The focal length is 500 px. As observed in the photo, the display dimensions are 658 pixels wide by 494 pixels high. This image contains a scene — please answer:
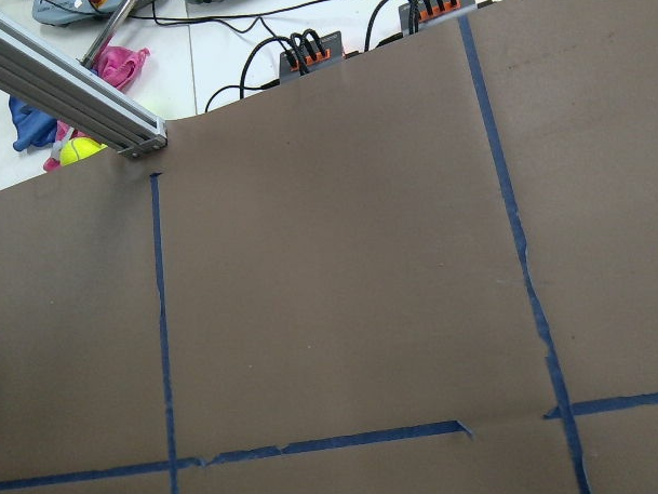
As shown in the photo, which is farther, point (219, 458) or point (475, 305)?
point (219, 458)

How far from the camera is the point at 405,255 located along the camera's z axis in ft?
1.619

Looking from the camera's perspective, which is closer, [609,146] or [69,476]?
[609,146]

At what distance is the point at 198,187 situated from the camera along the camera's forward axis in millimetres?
604

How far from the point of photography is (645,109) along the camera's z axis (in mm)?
442

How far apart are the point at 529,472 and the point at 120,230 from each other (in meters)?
0.526

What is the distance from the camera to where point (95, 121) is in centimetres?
55.7

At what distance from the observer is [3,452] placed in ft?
2.055

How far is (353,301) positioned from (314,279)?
0.049 metres

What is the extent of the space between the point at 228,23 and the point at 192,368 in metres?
0.530

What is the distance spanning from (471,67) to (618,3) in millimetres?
144

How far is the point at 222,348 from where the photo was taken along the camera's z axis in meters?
0.546

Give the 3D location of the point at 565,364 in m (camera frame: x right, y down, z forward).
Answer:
(0.201, 0.100, 0.422)

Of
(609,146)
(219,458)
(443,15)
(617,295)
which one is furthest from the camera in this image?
(443,15)

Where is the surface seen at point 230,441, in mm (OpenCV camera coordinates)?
(-102, 201, 519)

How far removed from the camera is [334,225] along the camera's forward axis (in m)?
0.528

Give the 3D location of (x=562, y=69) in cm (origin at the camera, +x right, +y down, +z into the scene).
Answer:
(22.4, -17.0, 47.6)

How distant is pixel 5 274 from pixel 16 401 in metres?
0.175

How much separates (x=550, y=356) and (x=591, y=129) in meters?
0.210

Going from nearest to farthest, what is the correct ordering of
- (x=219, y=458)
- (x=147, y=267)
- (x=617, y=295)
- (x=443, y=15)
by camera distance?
(x=617, y=295) → (x=219, y=458) → (x=443, y=15) → (x=147, y=267)

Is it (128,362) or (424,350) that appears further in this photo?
(128,362)

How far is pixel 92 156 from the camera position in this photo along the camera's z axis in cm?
67.9

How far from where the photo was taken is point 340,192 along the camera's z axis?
53.4cm
